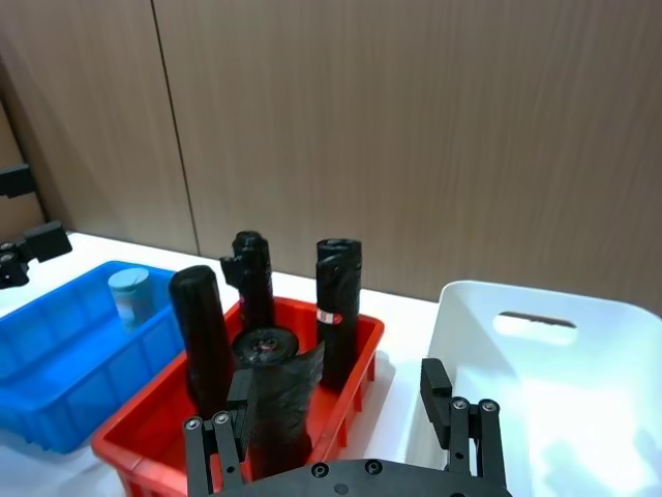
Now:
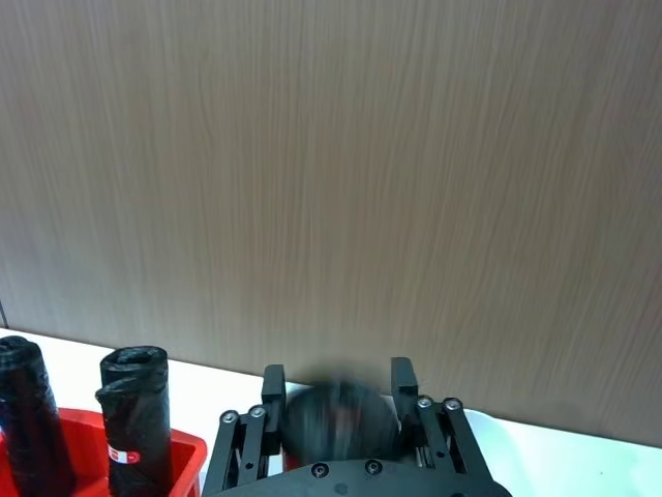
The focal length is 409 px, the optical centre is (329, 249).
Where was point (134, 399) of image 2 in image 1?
[343, 271]
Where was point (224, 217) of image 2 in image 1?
[385, 154]
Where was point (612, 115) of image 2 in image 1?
out of view
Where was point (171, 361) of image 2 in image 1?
hidden
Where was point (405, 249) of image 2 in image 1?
[551, 174]
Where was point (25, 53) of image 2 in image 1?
[236, 30]
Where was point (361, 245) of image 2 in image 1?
[508, 173]
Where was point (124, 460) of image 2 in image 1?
[330, 320]
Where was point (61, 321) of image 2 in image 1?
hidden
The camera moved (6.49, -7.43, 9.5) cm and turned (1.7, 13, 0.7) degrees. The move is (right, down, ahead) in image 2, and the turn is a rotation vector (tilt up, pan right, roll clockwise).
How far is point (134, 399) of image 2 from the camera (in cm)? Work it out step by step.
Match in image 1: (343, 271)
Lens distortion: small
With the camera's turn undone = (343, 271) rotated by (-1.7, -13, -0.7) degrees = (249, 284)
Disparity in x = 249 - 134 = 115 px
Pixels from centre = 249 - 329 = -80 px
Depth = (focal length × move right - pixels from centre × move ahead) / disparity = (409 × 6.49 - (-80) × 9.5) / 115 = (2654.41 - (-760)) / 115 = 3414.41 / 115 = 29.7 cm
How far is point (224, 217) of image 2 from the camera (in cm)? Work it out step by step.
Match in image 1: (385, 154)
Lens distortion: small
With the camera's turn undone = (385, 154) rotated by (-1.7, -13, -0.7) degrees = (291, 167)
Disparity in x = 291 - 224 = 67 px
Pixels from centre = 291 - 329 = -38 px
Depth = (focal length × move right - pixels from centre × move ahead) / disparity = (409 × 6.49 - (-38) × 9.5) / 67 = (2654.41 - (-361)) / 67 = 3015.41 / 67 = 45.0 cm
